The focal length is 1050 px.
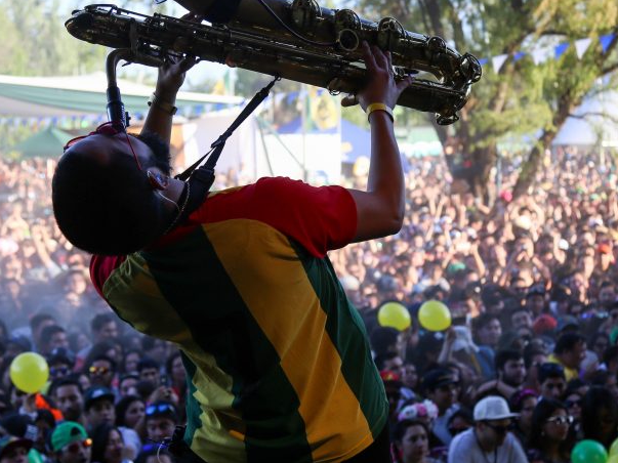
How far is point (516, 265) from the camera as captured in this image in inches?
540

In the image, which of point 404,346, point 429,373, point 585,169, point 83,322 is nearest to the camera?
point 429,373

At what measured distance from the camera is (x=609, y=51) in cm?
1762

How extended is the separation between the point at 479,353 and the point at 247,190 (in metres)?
6.89

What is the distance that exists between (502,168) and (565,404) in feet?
54.0

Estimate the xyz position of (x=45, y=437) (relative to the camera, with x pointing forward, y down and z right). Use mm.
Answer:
(6534, 1297, -1653)

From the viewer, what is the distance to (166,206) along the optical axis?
2.44 meters

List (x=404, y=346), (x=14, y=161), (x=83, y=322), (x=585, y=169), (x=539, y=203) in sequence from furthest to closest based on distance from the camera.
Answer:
(x=14, y=161), (x=585, y=169), (x=539, y=203), (x=83, y=322), (x=404, y=346)

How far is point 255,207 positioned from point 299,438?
60 cm

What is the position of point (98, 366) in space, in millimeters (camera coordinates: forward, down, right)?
(8063, 1042, -1624)

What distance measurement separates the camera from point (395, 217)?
268 cm

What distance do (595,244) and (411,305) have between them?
4.59 metres

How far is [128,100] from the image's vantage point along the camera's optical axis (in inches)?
640

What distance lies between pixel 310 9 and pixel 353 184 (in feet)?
78.2

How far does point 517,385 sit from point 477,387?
0.96ft

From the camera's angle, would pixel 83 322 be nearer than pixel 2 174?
Yes

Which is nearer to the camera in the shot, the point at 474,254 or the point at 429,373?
the point at 429,373

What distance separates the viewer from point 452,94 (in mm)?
3056

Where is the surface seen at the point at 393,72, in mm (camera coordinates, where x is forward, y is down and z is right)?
(2861, -432, 227)

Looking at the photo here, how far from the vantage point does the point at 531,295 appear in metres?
11.1

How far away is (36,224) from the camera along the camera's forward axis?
17.0 m

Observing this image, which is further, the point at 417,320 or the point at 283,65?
the point at 417,320

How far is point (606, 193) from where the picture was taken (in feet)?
69.4
